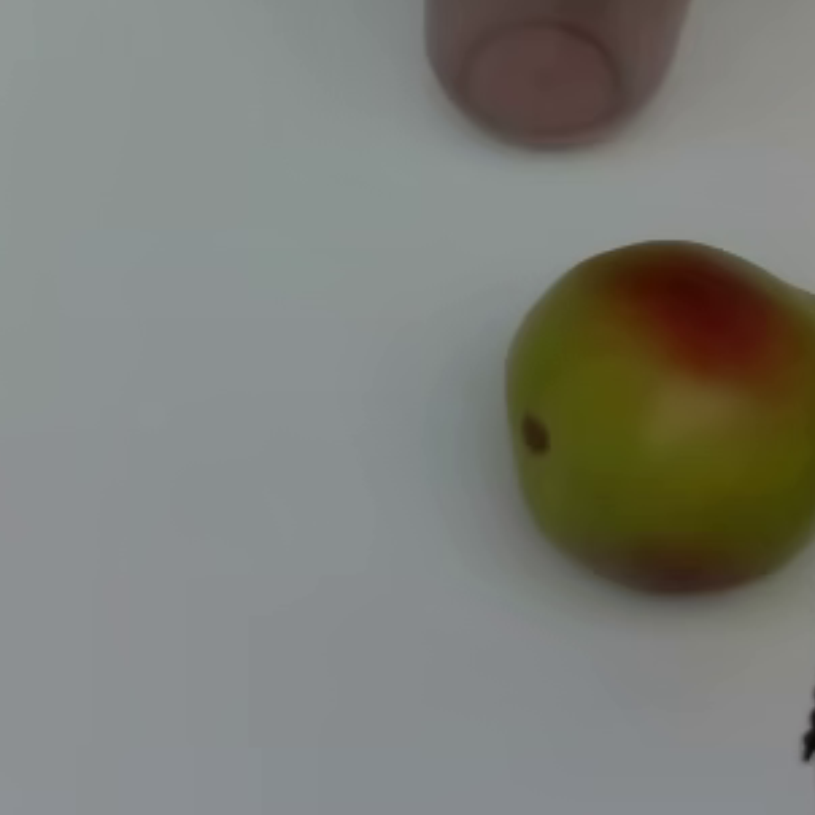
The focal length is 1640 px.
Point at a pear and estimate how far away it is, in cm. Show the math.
Position in the image: (700, 403)
Endpoints: (659, 588), (778, 278)
Size in pixels = sqrt((778 - 659)^2 + (588 - 278)^2) = 332 px
Physical size: about 5.9 cm
Distance = focal length * physical size / size in pixels = 1640 * 5.9 / 332 = 29.1 cm
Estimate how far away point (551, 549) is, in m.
0.320
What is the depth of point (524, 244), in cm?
35.9
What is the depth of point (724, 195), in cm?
36.4
